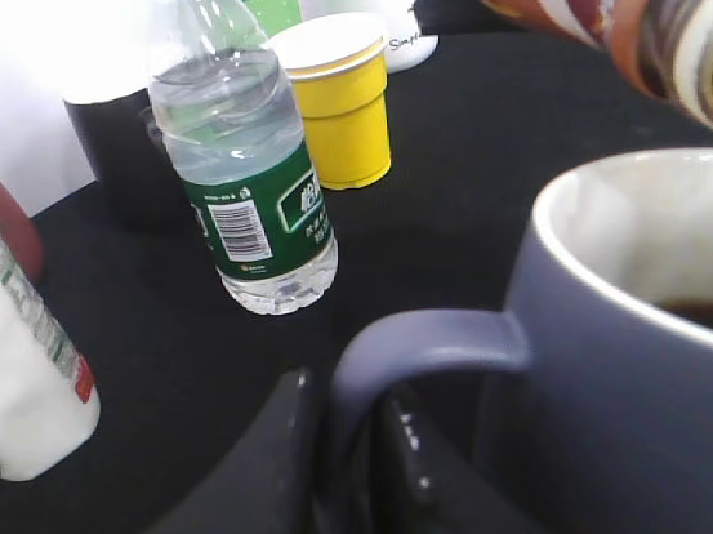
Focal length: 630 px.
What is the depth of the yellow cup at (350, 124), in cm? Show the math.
Real span ≈ 10.3 cm
Opposite edges: (324, 17), (366, 185)
Span in the image = sqrt((366 - 324)^2 + (185 - 17)^2) = 173 px
Depth = focal length * real span / span in the image = 630 * 10.3 / 173 = 37.5 cm
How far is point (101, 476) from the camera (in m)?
0.249
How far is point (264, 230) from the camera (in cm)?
27.2
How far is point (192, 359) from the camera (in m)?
0.289
